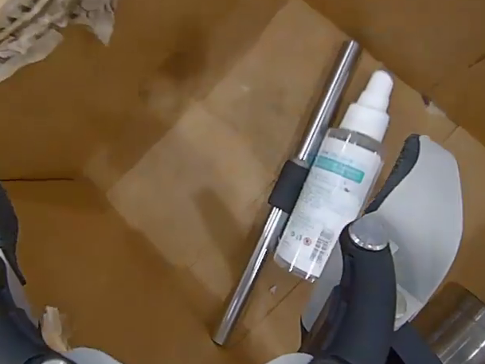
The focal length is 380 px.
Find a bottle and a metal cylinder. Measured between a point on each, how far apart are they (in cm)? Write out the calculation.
Bottle: pixel (348, 162), depth ≈ 20.8 cm
Metal cylinder: pixel (475, 343), depth ≈ 19.6 cm
Difference across the image ≈ 12.0 cm
Depth difference = 20.8 - 19.6 = 1.2 cm
Straight-line distance = √(difference across the image² + depth difference²) = √(12.0² + 1.2²) = 12.1 cm
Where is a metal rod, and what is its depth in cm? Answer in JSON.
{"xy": [323, 115], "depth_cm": 26.7}
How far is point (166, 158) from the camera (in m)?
0.29
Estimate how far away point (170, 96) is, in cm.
29.6
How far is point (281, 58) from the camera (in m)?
0.28
